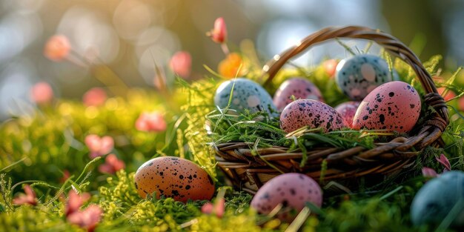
Work out how much farther the teal speckled egg @ (244, 96) lies from the camera than the surface at (315, 141) does. Answer in inches. Leave out the unit.
Answer:
3.9
What's the camera depth reading for the speckled egg @ (173, 179) in inches? Leave out the unit.
Answer:
20.5
Distance of the surface at (395, 157) from camera < 40 inches? Return a boolean.
Answer:
True
Is the gap between the camera and the pink speckled egg @ (287, 193) smaller than 40 inches? Return a boolean.
Answer:
True
The surface at (29, 150) and the surface at (394, 125): which one is nearer to the camera?
Answer:
surface at (394, 125)
